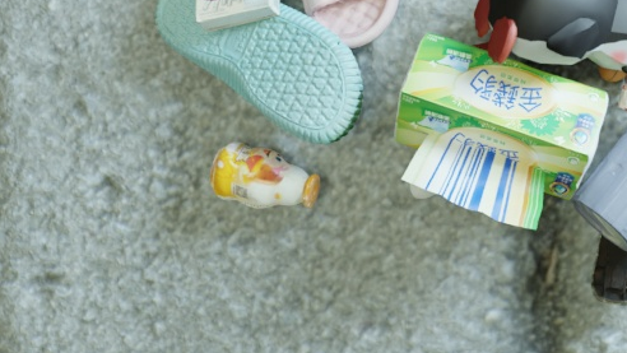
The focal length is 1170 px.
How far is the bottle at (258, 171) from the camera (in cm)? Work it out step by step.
Edges: (211, 166), (318, 193)
Real size ≈ 11.5 cm
Size in the image = √((318 - 211)² + (193 - 166)²) = 110 px
Depth = focal length · real size / size in the image = 1170 · 11.5 / 110 = 122.3 cm
